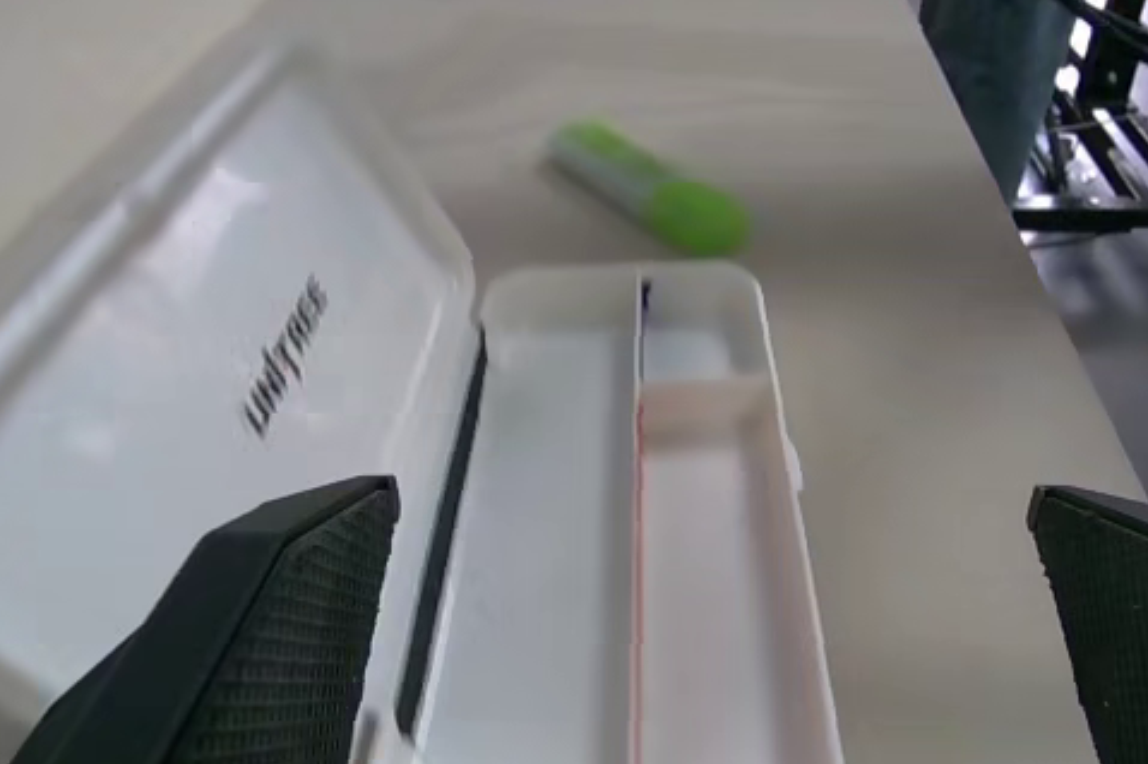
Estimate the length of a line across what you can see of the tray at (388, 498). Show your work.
Actual size ≈ 15.3 cm
Endpoints: (13, 309), (835, 723)
Apparent size = √((835 − 13)² + (723 − 309)²) = 920 px
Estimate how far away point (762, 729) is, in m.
0.192
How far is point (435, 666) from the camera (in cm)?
20.3
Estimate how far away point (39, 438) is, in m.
0.140
